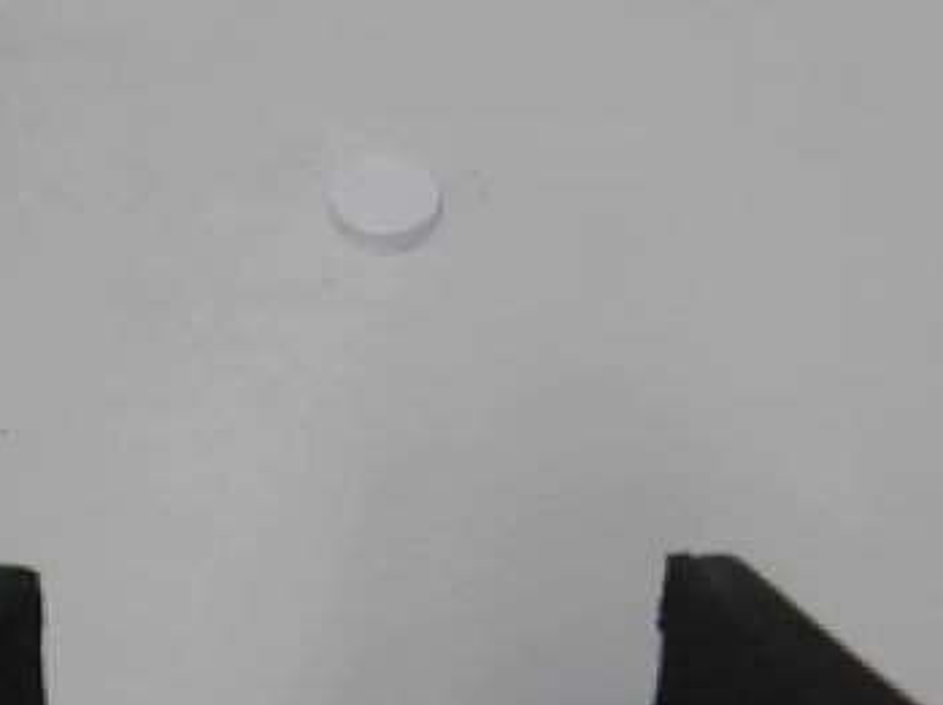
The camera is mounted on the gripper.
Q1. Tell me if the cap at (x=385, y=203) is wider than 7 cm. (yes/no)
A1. No.

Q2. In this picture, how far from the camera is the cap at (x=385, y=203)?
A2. 46.4 cm.

